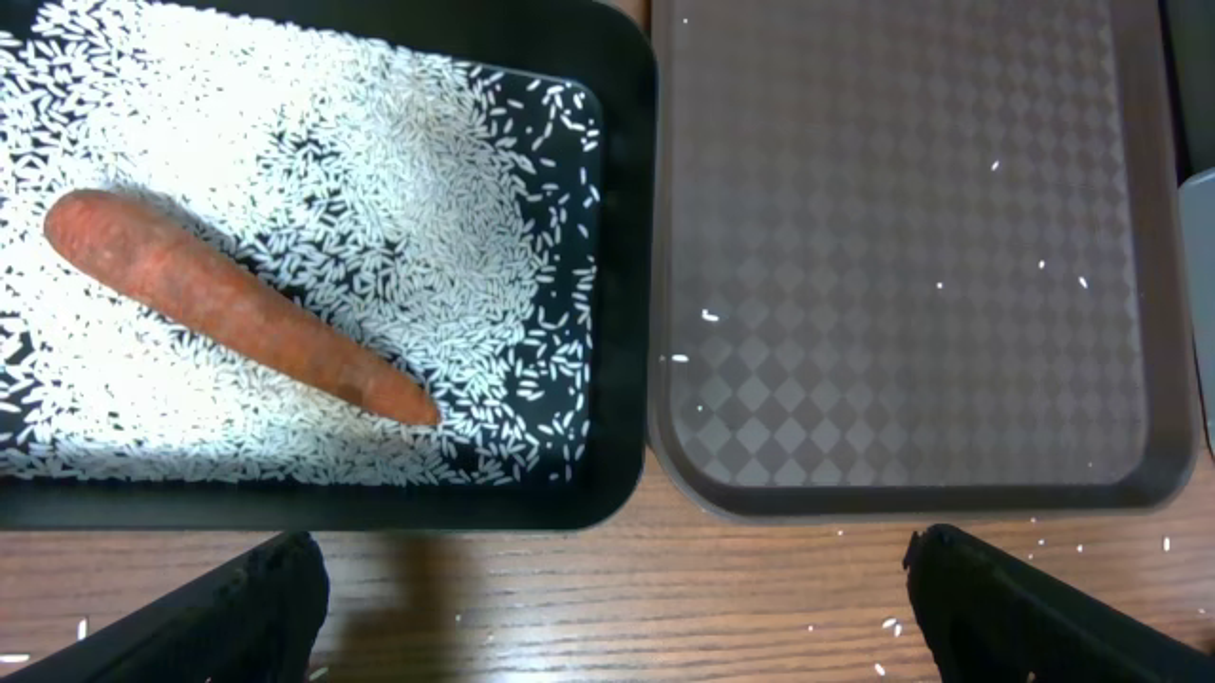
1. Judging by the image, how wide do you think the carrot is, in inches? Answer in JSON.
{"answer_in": 1}
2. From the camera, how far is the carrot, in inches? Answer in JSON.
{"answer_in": 7}
